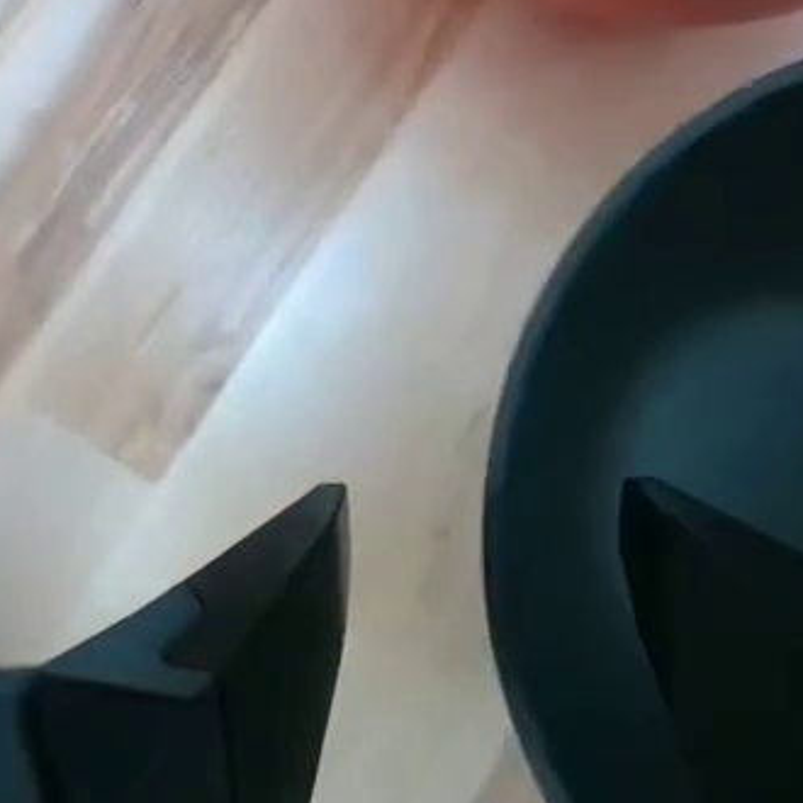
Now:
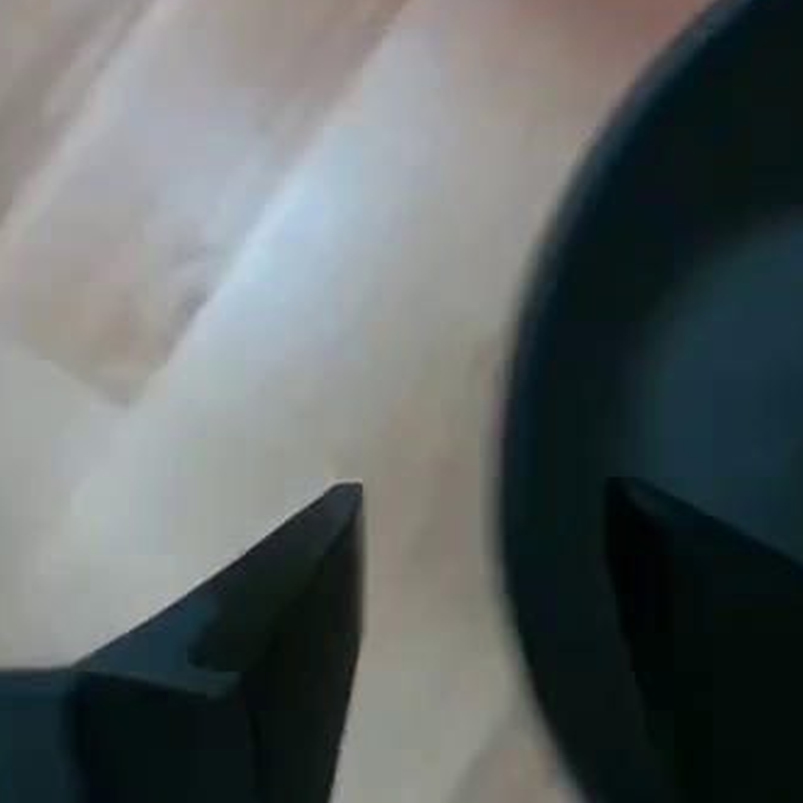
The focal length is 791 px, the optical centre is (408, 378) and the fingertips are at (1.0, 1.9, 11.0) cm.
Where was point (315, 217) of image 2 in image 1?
[322, 309]
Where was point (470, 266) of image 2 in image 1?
[463, 351]
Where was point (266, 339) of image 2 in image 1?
[278, 415]
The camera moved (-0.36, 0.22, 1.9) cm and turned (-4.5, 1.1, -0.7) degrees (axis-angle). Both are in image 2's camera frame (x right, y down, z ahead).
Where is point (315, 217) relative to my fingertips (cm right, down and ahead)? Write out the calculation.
Match in image 1: (322, 309)
Lens distortion: small
Corrected for the turn = (322, 309) rotated by (4.5, -1.1, 0.7) degrees = (307, 244)
Disparity in y = 244 - 217 = 27 px
Pixels from centre = 244 - 378 = -134 px
Depth = (focal length * move down - pixels from centre * move ahead) / disparity = (791 * 0.22 - (-134) * 1.9) / 27 = (174.02 - (-254.6)) / 27 = 428.62 / 27 = 15.9 cm
Right of the camera = (x - centre x) * depth / focal length = (315 - 408) * 15.9 / 791 = -1.9 cm
Down from the camera = (y - centre y) * depth / focal length = (217 - 378) * 15.9 / 791 = -3.2 cm
Offset = (right, down, depth) - fingertips = (-1.9, -3.2, 15.9) - (1.0, 1.9, 11.0) = (-2.9, -5.1, 4.9) cm
Between the fingers? no
